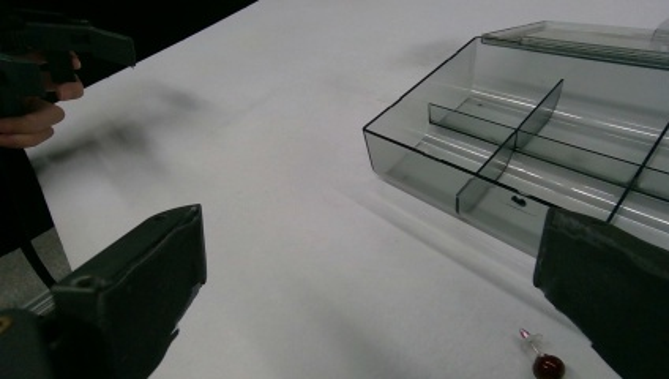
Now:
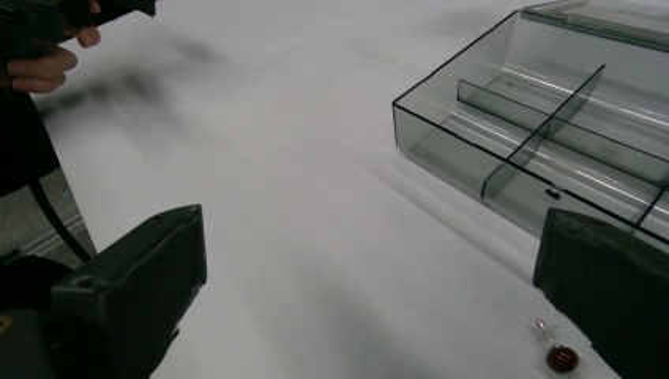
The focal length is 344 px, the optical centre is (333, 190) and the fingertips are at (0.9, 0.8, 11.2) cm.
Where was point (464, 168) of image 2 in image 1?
[440, 186]
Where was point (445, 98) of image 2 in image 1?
[417, 122]
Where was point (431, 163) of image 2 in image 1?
[408, 184]
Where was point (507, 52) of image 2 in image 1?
[473, 76]
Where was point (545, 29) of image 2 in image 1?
[505, 52]
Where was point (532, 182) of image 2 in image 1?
[503, 193]
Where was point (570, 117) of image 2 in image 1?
[538, 130]
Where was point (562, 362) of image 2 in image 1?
[548, 371]
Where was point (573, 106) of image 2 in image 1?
[539, 119]
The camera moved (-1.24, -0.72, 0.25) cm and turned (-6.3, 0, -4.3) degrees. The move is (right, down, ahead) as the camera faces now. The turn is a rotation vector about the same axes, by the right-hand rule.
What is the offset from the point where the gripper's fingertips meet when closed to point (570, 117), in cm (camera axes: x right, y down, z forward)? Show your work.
Same point in image 1: (538, 130)
Lens distortion: small
Without the rotation = (538, 130) rotated by (6.3, 0, 4.3) degrees = (548, 106)
Parallax in x = 548 - 570 = -22 px
Pixels from centre = 548 - 333 = 215 px
Depth = (focal length * move right - pixels from centre * move ahead) / parallax = (344 * (-1.24) - 215 * 0.25) / (-22) = (-426.56 - 53.75) / (-22) = -480.31 / (-22) = 21.8 cm
Right of the camera ~ 15.2 cm
Down from the camera ~ -4.7 cm
Offset = (right, down, depth) - fingertips = (15.2, -4.7, 21.8) - (0.9, 0.8, 11.2) = (14.3, -5.5, 10.6) cm
Between the fingers? no
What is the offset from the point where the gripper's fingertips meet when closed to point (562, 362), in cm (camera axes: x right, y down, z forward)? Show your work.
Same point in image 1: (548, 371)
Lens distortion: small
Without the rotation = (548, 371) rotated by (6.3, 0, 4.3) degrees = (525, 340)
Parallax in x = 525 - 562 = -37 px
Pixels from centre = 525 - 333 = 192 px
Depth = (focal length * move right - pixels from centre * move ahead) / parallax = (344 * (-1.24) - 192 * 0.25) / (-37) = (-426.56 - 48) / (-37) = -474.56 / (-37) = 12.8 cm
Right of the camera = (x - centre x) * depth / focal length = (562 - 333) * 12.8 / 344 = 8.5 cm
Down from the camera = (y - centre y) * depth / focal length = (362 - 190) * 12.8 / 344 = 6.4 cm
Offset = (right, down, depth) - fingertips = (8.5, 6.4, 12.8) - (0.9, 0.8, 11.2) = (7.6, 5.6, 1.6) cm
Between the fingers? no
